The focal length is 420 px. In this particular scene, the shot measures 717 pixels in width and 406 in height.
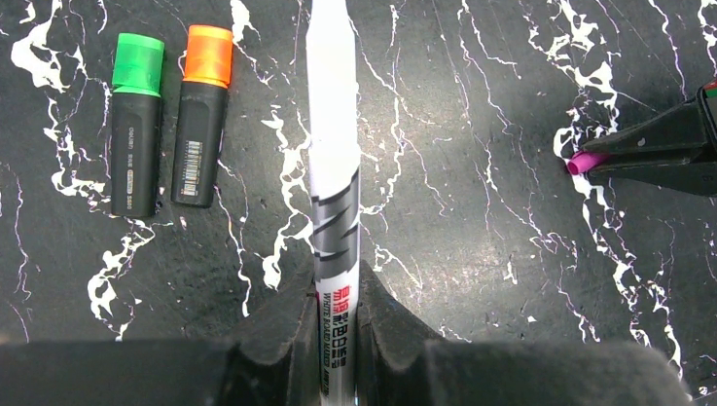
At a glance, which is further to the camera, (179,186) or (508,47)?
(508,47)

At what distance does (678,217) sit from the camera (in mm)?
304

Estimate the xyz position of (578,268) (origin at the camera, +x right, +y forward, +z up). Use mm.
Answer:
(152, 293, -45)

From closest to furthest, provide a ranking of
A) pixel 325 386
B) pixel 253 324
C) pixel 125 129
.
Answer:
pixel 253 324 < pixel 325 386 < pixel 125 129

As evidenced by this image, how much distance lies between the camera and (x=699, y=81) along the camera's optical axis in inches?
12.12

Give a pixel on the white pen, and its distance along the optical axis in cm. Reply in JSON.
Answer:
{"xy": [335, 152], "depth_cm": 8.0}

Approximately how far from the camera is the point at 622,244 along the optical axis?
11.72 inches

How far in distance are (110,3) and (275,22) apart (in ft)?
0.335

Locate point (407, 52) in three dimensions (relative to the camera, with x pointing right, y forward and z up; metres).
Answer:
(0.032, 0.281, 0.099)

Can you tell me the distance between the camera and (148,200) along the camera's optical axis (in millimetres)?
251

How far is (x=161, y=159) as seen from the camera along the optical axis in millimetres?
259

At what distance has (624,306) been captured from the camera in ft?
0.974

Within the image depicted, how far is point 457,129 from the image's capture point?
0.284 meters

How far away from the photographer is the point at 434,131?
282 mm

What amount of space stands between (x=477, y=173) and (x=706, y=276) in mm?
187

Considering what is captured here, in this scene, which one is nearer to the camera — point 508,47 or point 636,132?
point 636,132

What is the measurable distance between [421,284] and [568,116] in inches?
6.06

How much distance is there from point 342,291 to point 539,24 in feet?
0.896
